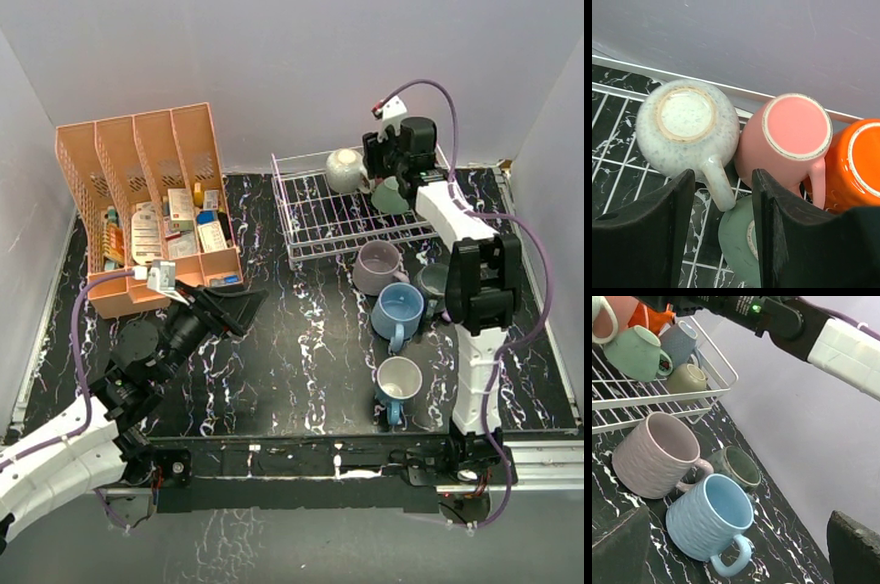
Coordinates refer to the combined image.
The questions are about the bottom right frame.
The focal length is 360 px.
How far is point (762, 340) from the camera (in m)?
0.86
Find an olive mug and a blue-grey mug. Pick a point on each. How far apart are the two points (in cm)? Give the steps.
Olive mug: pixel (688, 378), depth ~ 62.5 cm
Blue-grey mug: pixel (679, 342), depth ~ 63.3 cm
Offset in the image plane ~ 6.9 cm
Depth offset = 63.3 - 62.5 = 0.8 cm
Distance = sqrt(offset in the image plane**2 + depth offset**2) = sqrt(6.9**2 + 0.8**2) = 6.9 cm
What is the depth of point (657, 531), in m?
0.49
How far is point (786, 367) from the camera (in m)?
0.83
